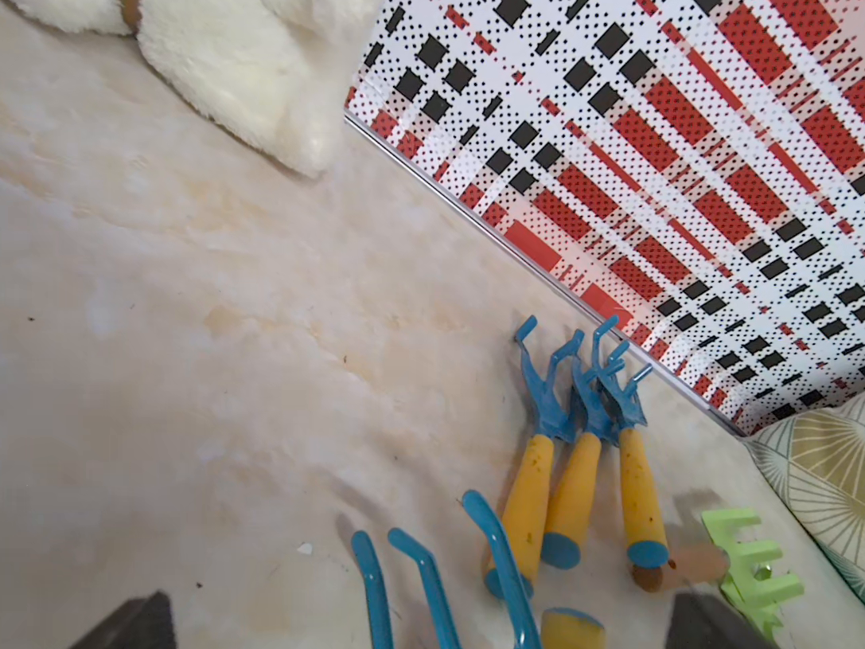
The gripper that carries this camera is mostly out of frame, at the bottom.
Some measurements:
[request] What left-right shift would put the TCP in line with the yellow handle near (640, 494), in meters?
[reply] right 0.154
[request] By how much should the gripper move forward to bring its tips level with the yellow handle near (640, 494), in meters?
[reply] 0.218
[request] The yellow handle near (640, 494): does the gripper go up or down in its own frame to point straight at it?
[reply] down
